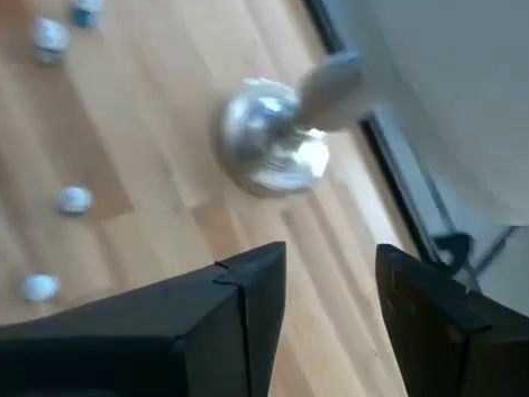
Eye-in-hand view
the small bottle near x=51, y=35 ahead of fingertips along the gripper's pointing direction: 8.5 inches
the small bottle near x=51, y=35 lateral side relative to the gripper: left
Camera frame vertical offset sign from the gripper axis for the small bottle near x=51, y=35: up
